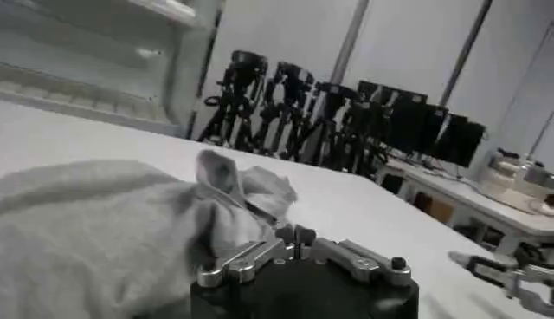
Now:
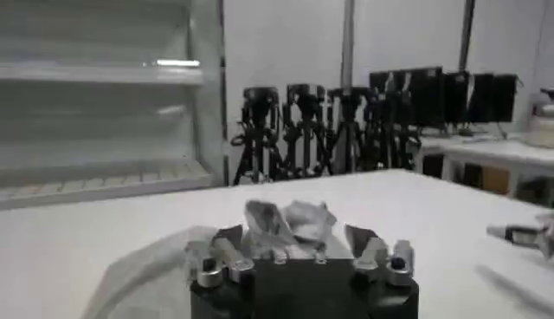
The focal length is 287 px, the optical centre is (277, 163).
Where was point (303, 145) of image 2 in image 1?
[277, 127]
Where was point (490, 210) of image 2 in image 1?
[438, 237]
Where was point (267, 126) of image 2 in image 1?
[247, 96]
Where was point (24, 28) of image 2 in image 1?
out of view
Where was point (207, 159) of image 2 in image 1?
[174, 110]
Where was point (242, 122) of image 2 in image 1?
[222, 83]
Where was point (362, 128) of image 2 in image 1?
[338, 130]
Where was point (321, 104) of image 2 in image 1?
[306, 93]
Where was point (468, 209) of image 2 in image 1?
[419, 230]
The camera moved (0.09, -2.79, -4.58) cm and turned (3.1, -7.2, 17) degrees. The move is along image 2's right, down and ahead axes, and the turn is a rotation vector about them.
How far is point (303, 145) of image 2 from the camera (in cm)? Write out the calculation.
Same point in image 1: (277, 127)
Lens distortion: small
Without the rotation = (277, 127) rotated by (-3.1, 7.2, -17) degrees = (304, 139)
Disparity in y = 139 - 145 = -6 px, too small to triangulate
Estimated depth: about 139.4 cm
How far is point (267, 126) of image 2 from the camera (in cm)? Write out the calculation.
Same point in image 1: (247, 96)
Lens distortion: small
Without the rotation = (247, 96) rotated by (-3.1, 7.2, -17) degrees = (267, 119)
Disparity in y = 119 - 126 = -7 px, too small to triangulate
Estimated depth: about 127.0 cm
